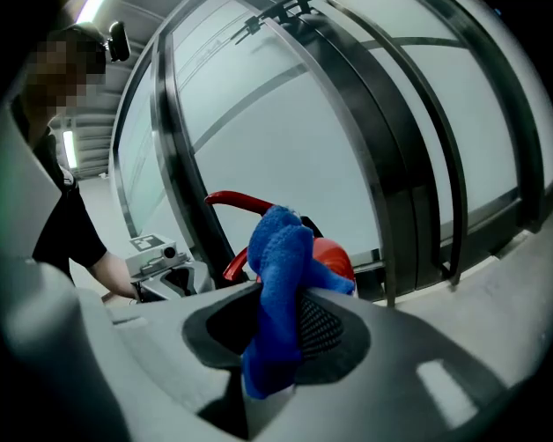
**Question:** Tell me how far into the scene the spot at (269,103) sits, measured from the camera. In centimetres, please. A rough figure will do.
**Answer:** About 35 cm from the camera.

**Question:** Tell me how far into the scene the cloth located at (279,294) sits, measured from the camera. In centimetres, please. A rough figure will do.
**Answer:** About 8 cm from the camera.

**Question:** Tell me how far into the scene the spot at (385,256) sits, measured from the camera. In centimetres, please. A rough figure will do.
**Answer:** About 27 cm from the camera.

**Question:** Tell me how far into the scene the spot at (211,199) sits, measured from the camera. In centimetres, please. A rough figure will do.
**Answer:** About 11 cm from the camera.

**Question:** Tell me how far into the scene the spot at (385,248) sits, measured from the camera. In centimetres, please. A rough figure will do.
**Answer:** About 26 cm from the camera.

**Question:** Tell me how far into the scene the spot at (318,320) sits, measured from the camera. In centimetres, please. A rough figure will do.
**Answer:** About 7 cm from the camera.

